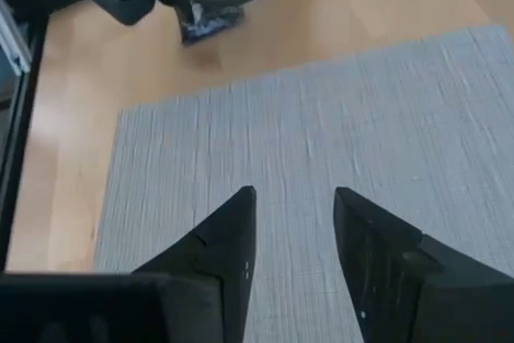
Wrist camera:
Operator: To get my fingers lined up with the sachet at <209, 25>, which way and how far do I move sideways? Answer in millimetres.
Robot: Left: 69 mm
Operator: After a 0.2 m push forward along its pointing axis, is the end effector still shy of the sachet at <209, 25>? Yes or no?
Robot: Yes
